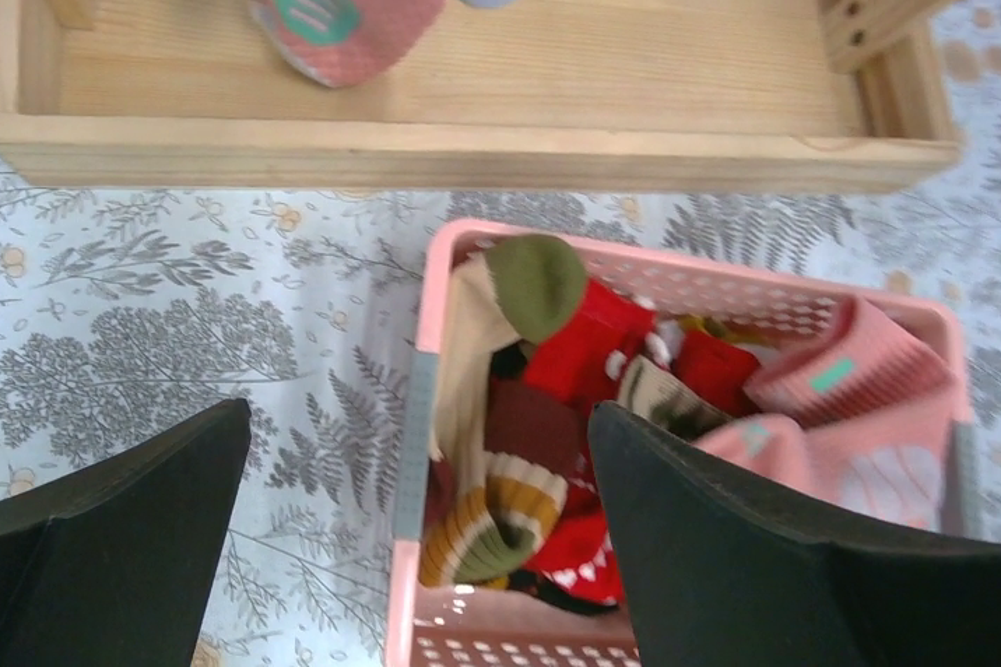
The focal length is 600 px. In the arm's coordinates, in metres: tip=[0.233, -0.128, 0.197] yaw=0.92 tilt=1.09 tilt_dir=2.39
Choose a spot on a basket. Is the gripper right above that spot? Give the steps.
Basket: at (457, 625)
Going straight down, the gripper lands at: (360, 443)
Gap right in the image ~ 0.054 m
Gap up in the image ~ -0.096 m
Image right, in the arm's axes = (cos(yaw), sin(yaw)) = (cos(0.92), sin(0.92)) = (0.606, 0.796)
Image up, in the arm's axes = (-sin(yaw), cos(yaw)) = (-0.796, 0.606)
Move = gap right * image right + gap up * image up = 0.054 * (0.606, 0.796) + (-0.096) * (-0.796, 0.606) = (0.109, -0.015) m
New position = tip + move = (0.233, -0.128) + (0.109, -0.015) = (0.342, -0.143) m
Distance to move = sqrt(0.109**2 + (-0.015)**2) = 0.110 m
Lined up (within 0.02 m)? 0.110 >= 0.02, so no
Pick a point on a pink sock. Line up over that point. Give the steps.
Pink sock: at (341, 37)
Going straight down, the gripper lands at: (360, 443)
Gap right in the image ~ -0.019 m
Gap up in the image ~ 0.210 m
Image right, in the arm's axes = (cos(yaw), sin(yaw)) = (cos(0.92), sin(0.92)) = (0.606, 0.796)
Image up, in the arm's axes = (-sin(yaw), cos(yaw)) = (-0.796, 0.606)
Move = gap right * image right + gap up * image up = -0.019 * (0.606, 0.796) + 0.210 * (-0.796, 0.606) = (-0.179, 0.112) m
New position = tip + move = (0.233, -0.128) + (-0.179, 0.112) = (0.054, -0.016) m
Distance to move = sqrt((-0.179)**2 + 0.112**2) = 0.211 m
Lined up already (within 0.02 m)? 0.211 >= 0.02, so no
